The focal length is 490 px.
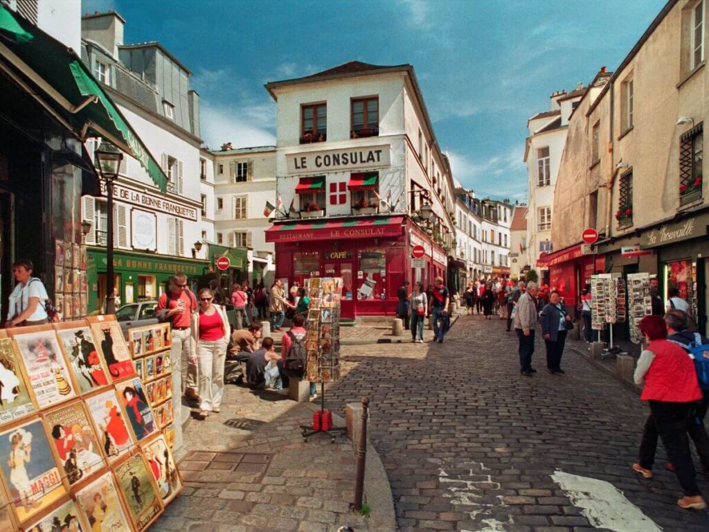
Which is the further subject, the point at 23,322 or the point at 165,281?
the point at 165,281

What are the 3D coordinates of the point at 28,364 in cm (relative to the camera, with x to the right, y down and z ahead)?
(-183, 55, 272)

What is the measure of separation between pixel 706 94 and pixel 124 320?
14.7 meters

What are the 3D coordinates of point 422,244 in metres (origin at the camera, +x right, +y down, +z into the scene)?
(3.41, -1.09, 24.33)

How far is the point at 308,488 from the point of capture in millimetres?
4129

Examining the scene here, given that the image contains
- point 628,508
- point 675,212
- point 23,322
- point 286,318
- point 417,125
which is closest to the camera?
point 628,508

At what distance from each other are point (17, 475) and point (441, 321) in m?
12.0

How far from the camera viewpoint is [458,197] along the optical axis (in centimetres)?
4762

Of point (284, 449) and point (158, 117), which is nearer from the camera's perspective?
point (284, 449)

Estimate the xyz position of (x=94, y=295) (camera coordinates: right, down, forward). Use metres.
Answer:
(-10.29, 1.17, 19.28)

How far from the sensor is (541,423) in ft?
19.8

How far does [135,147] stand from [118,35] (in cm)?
2289

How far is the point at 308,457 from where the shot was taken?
4.83 meters

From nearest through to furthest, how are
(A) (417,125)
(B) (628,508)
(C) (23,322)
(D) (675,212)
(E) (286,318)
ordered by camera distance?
(B) (628,508) → (C) (23,322) → (D) (675,212) → (E) (286,318) → (A) (417,125)

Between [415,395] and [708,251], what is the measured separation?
6.93 metres

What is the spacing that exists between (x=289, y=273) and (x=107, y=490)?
18746mm

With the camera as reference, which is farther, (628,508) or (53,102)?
(53,102)

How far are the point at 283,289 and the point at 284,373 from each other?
12.9 metres

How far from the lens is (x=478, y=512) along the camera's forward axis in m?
3.81

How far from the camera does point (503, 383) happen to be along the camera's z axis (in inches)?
328

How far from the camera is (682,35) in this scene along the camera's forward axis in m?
11.2

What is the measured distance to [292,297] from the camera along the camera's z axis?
19469 millimetres

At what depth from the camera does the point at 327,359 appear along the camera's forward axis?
5.88 m
